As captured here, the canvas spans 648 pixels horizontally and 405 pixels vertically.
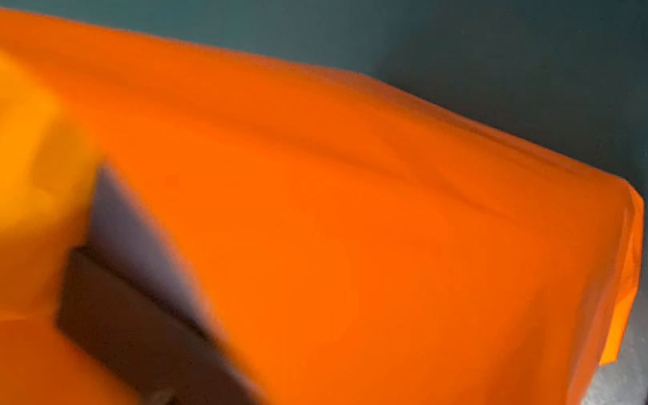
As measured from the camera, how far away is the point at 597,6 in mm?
208

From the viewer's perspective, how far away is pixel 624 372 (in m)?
0.22

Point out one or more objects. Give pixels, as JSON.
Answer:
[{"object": "paper", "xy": [365, 233]}, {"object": "box", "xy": [137, 233]}]

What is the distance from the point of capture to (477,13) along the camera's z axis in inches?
9.18

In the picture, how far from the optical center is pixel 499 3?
0.23 meters

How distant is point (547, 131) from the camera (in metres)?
0.22

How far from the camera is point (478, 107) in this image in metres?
0.24

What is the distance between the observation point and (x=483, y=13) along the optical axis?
23.2 cm
